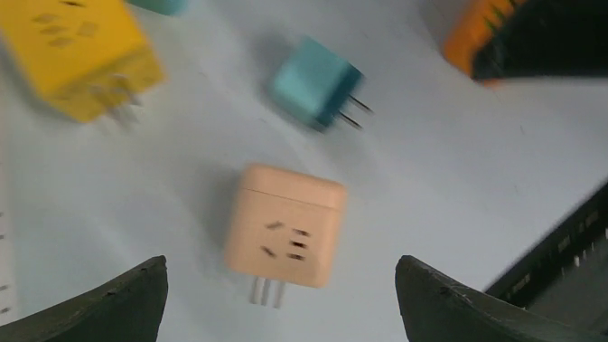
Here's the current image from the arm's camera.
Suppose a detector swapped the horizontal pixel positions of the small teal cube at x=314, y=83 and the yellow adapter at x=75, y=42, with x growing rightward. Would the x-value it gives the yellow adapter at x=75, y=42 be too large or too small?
too large
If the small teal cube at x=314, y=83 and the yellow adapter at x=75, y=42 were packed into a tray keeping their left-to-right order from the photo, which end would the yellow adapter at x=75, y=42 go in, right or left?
left
